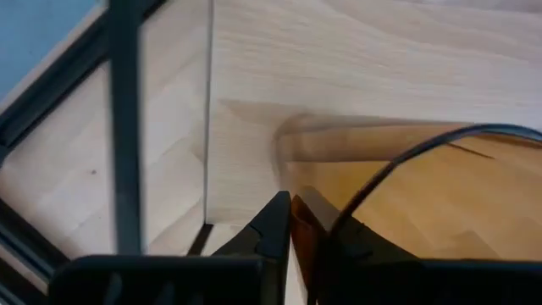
[request] Determine whether the surface at x=216, y=211 is positioned at a distance of less than 40 cm from the camera. True or false?
[reply] true
[request] I need to know which is nearer the camera, the surface at x=511, y=87 or the surface at x=157, y=202. Use a full sentence.
[reply] Of the surface at x=511, y=87 and the surface at x=157, y=202, the lower depth value goes to the surface at x=511, y=87.
[request] depth from camera for the surface at x=367, y=108
A rough figure will do. Use a full sentence.
[reply] Measured from the camera, the surface at x=367, y=108 is 22 cm away.
[request] Quick check: how far is the surface at x=422, y=148 from the surface at x=367, y=108? A rough figure will do. Use a full sentence.
[reply] A straight line from the surface at x=422, y=148 to the surface at x=367, y=108 would be 6 cm long.
[request] From this vantage point, how far off is the surface at x=422, y=148? A rough figure will do. Use a full sentence.
[reply] Seen from the camera, the surface at x=422, y=148 lies at a depth of 23 cm.
[request] dist the surface at x=339, y=144 to the surface at x=511, y=87? A rough figure will do. Use a full sentence.
[reply] Going straight from the surface at x=339, y=144 to the surface at x=511, y=87 covers 15 cm.
[request] Report the point-to-point distance between the surface at x=216, y=211 and the surface at x=359, y=47. A rough figure will do. Use a full sentence.
[reply] The distance separating the surface at x=216, y=211 and the surface at x=359, y=47 is roughly 18 cm.
